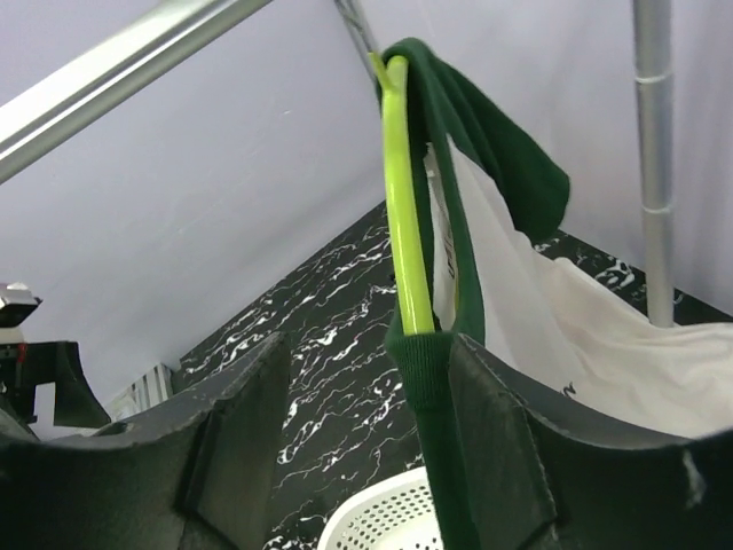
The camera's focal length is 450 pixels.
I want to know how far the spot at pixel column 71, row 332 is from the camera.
85.5 centimetres.
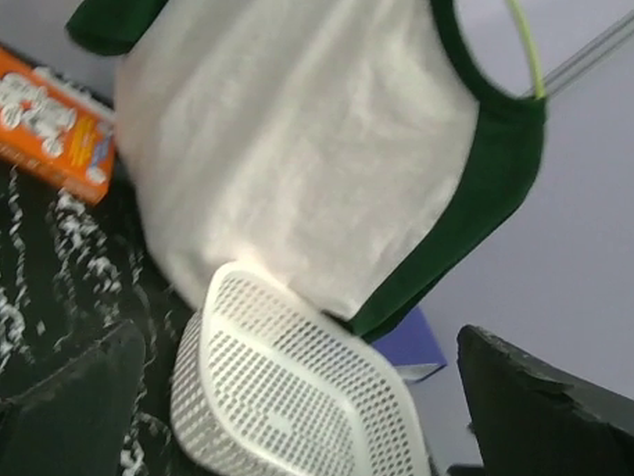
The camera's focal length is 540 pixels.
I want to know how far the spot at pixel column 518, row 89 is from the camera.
104.1 centimetres.
